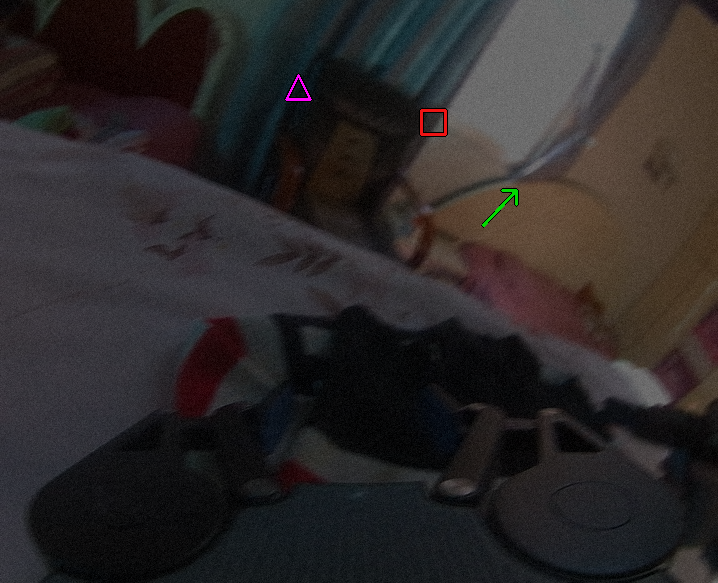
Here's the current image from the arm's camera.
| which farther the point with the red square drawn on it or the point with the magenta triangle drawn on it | The point with the red square drawn on it |
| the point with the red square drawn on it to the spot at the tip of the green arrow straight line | 609 mm |
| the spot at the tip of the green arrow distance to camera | 1485 mm |
